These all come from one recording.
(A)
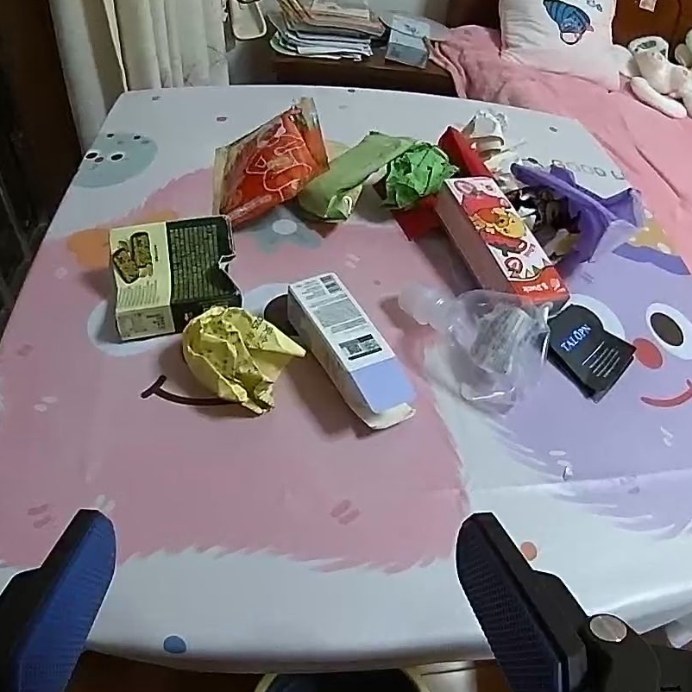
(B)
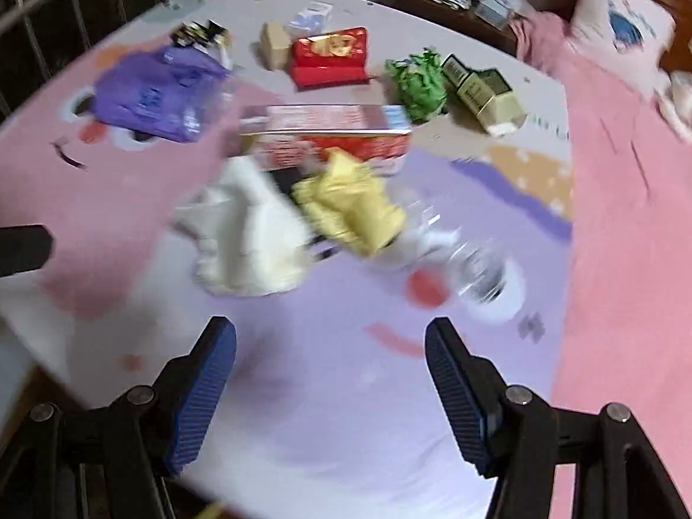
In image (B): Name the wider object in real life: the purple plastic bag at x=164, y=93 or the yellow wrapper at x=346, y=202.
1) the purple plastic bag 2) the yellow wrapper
1

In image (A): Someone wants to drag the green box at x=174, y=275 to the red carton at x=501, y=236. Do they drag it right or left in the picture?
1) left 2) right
2

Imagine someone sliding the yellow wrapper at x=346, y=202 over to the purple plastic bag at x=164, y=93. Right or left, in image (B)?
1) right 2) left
2

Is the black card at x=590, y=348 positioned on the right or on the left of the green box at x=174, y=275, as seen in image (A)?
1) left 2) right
2

